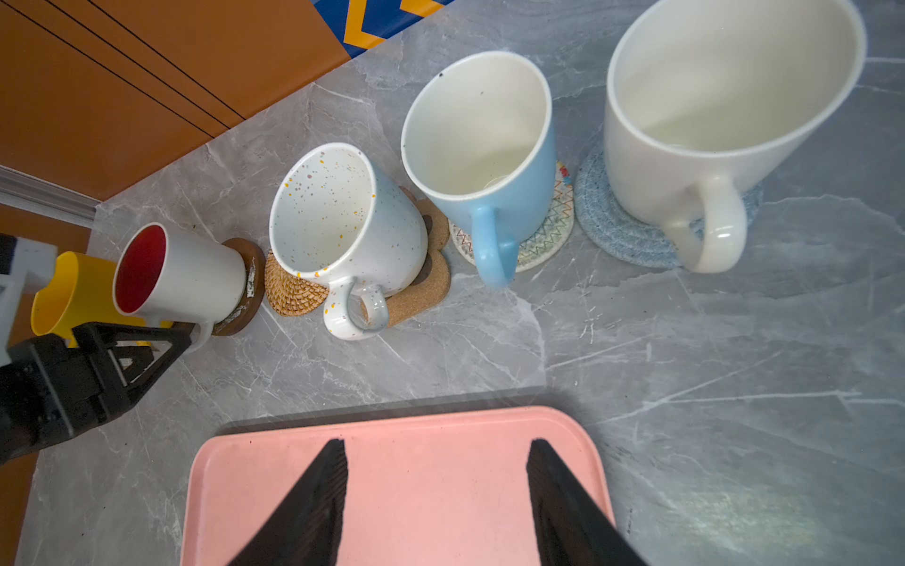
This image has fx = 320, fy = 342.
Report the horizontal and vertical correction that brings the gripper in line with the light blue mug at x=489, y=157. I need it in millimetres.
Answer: Right 38 millimetres, then up 54 millimetres
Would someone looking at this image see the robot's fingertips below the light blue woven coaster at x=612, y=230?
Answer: Yes
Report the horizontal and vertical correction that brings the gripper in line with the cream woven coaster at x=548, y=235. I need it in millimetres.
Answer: Right 84 millimetres, then up 3 millimetres
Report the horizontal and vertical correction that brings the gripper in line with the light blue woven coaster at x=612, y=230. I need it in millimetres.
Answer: Right 124 millimetres, then up 12 millimetres
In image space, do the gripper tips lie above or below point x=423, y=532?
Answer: Above
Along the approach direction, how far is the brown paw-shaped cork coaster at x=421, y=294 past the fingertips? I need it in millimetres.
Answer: Approximately 176 millimetres
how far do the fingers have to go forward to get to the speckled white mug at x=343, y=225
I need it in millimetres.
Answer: Approximately 213 millimetres
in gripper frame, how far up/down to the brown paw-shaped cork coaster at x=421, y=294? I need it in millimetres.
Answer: Down 50 millimetres
